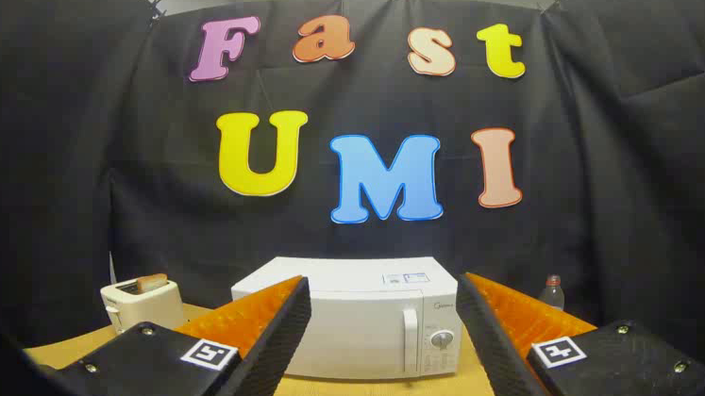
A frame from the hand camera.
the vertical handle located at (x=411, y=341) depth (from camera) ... 45.4 cm
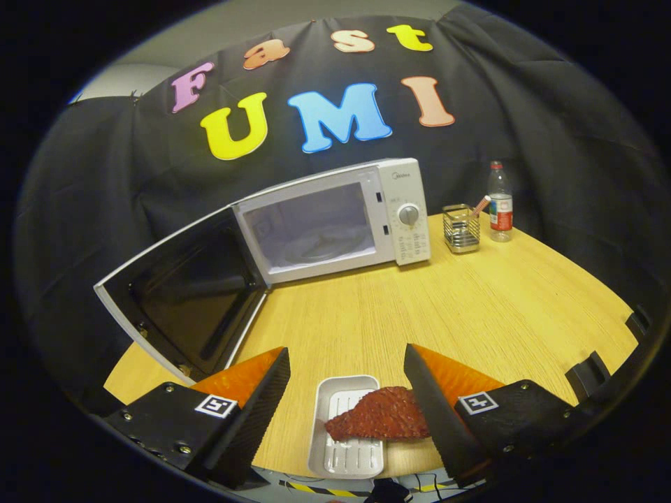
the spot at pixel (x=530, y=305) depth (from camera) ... 24.3 cm
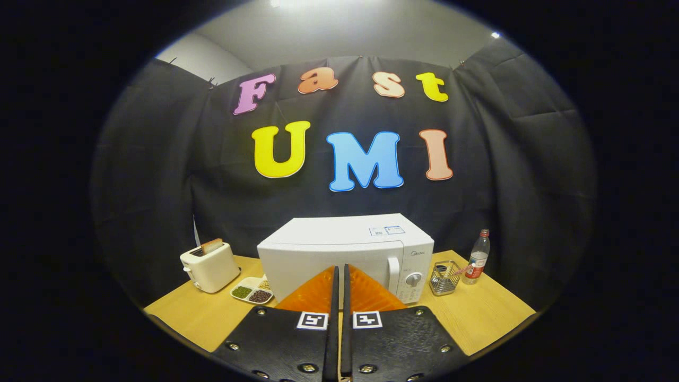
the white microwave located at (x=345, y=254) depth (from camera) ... 32.0 cm
